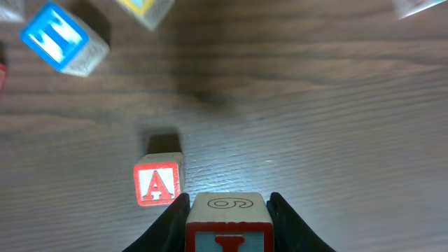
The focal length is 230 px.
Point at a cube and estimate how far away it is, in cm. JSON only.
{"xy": [159, 174], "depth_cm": 15.3}
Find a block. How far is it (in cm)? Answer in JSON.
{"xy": [58, 35], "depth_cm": 13.8}
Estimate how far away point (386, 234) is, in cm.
20.5
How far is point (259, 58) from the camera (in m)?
0.179
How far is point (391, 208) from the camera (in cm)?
20.2
